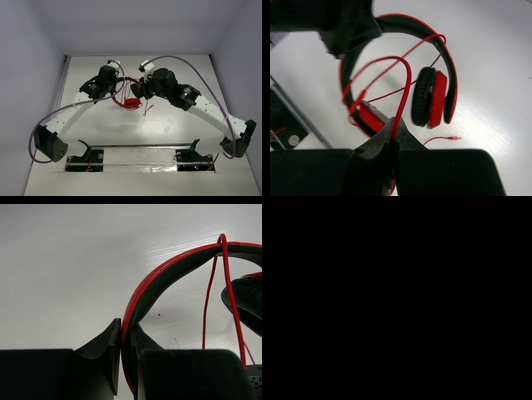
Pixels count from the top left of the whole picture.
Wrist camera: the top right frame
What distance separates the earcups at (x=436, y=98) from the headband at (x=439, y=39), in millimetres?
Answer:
85 millimetres
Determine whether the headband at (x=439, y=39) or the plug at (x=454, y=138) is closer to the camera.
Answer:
The headband
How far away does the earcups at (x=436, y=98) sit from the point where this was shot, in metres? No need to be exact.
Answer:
0.21 metres
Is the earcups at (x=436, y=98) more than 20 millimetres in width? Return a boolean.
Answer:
True
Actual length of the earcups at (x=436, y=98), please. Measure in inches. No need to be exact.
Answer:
3 inches
